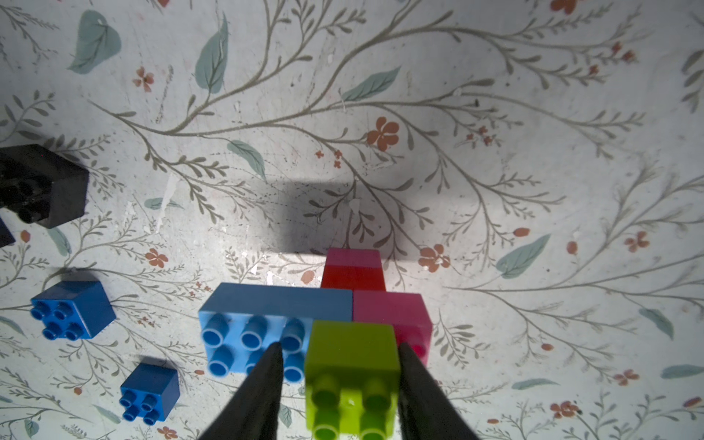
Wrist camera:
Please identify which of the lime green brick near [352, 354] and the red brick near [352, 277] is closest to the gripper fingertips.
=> The lime green brick.
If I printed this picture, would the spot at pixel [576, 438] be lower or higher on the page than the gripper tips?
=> Lower.
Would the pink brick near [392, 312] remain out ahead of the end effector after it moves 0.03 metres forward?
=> No.
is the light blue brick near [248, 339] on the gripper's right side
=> No.
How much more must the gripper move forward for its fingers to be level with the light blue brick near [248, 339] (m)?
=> Around 0.006 metres.
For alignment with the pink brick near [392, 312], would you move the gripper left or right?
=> Right.
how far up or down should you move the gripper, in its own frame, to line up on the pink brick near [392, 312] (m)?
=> 0.006 metres up.
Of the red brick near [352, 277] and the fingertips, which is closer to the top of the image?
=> The red brick near [352, 277].
